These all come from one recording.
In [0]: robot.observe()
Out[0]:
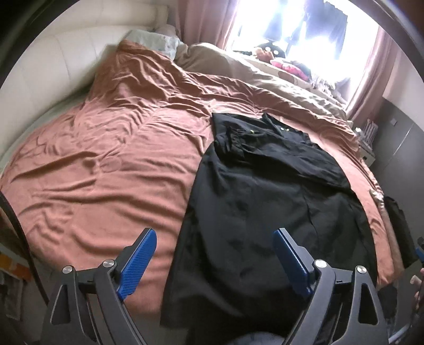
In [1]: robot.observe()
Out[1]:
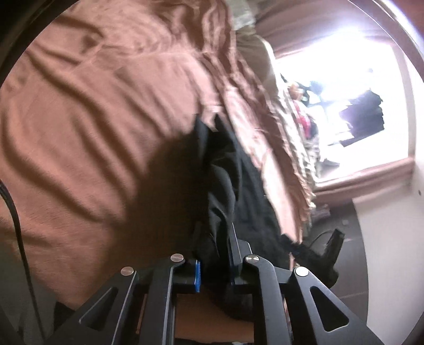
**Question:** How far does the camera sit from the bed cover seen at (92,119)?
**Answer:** 14 cm

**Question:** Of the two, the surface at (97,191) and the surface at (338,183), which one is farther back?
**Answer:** the surface at (338,183)

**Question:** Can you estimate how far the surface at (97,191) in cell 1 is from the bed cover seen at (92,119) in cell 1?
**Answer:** 8 cm

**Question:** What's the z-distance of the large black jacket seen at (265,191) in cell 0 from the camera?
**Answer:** 34 cm

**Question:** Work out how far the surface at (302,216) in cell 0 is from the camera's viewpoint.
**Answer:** 32 cm

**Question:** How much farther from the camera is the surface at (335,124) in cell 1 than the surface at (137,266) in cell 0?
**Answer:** 160 cm

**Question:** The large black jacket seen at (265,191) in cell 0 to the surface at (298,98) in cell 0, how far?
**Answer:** 93 cm

